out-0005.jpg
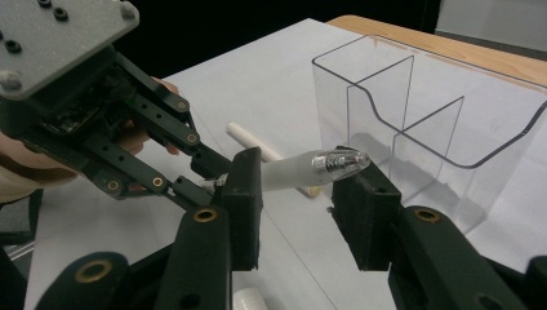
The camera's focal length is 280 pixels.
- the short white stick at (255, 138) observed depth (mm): 302
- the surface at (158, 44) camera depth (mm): 936
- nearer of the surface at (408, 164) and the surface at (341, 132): surface at (408, 164)
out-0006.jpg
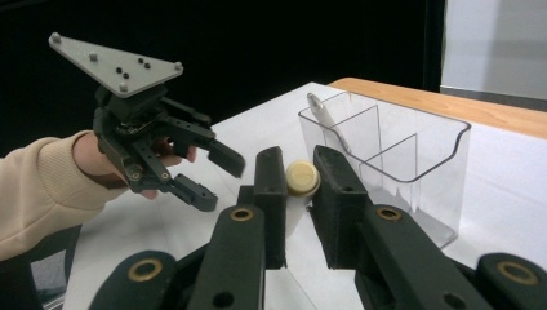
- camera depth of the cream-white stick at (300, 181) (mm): 91
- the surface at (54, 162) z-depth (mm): 295
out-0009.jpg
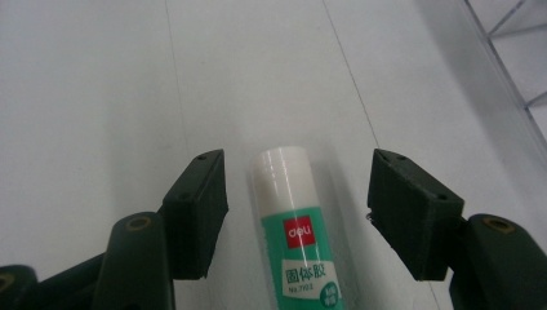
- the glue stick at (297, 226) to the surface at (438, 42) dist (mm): 127
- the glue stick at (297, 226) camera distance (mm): 103
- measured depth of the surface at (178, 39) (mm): 162
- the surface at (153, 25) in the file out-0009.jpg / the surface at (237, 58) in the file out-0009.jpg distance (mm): 57
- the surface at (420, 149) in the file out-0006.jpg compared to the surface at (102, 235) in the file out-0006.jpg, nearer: surface at (420, 149) in the file out-0006.jpg
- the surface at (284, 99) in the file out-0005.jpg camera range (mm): 365
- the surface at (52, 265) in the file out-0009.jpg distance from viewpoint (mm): 130
